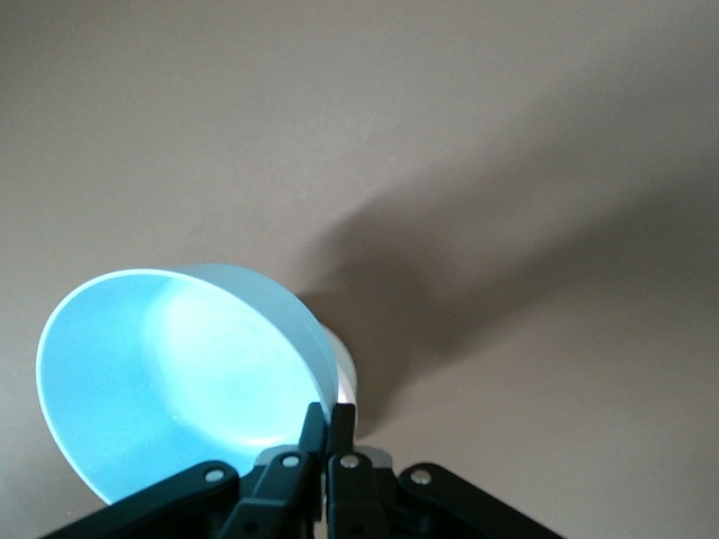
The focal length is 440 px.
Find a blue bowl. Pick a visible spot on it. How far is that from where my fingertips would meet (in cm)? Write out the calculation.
Where the fingertips would meet: pixel (333, 429), depth ≈ 16.4 cm
Blue bowl: pixel (173, 370), depth ≈ 19.6 cm
Ahead = object depth - fingertip depth = 19.6 - 16.4 = 3.2 cm
Right of the fingertips ≈ -7.5 cm
Down from the fingertips ≈ -1.5 cm
Straight-line distance = √(ahead² + right² + down²) = √(3.2² + (-7.5)² + (-1.5)²) = 8.3 cm
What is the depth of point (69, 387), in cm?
16.5
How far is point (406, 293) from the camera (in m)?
0.292
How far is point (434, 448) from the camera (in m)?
0.319
